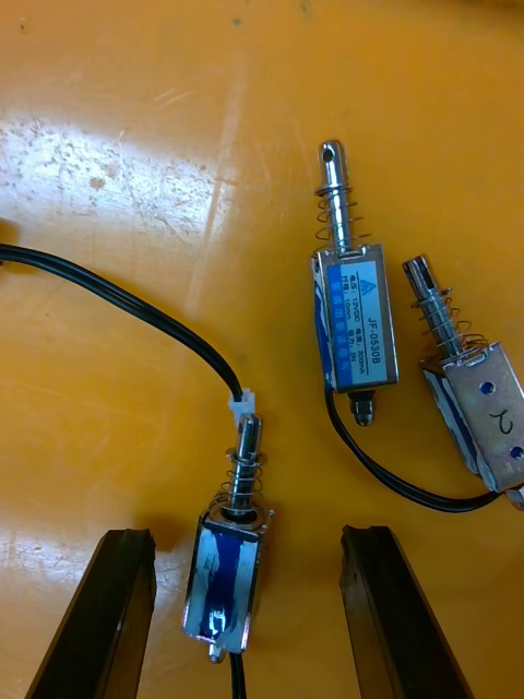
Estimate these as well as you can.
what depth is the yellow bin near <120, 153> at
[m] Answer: Roughly 0.098 meters.
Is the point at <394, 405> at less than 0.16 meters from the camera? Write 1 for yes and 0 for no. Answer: 1
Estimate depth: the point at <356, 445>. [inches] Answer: 4.0 inches.
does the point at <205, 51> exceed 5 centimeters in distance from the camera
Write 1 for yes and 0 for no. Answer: 1
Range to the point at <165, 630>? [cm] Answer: That's 11.4 centimeters.
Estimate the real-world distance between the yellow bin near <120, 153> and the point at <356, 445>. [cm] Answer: They're about 8.8 centimeters apart.
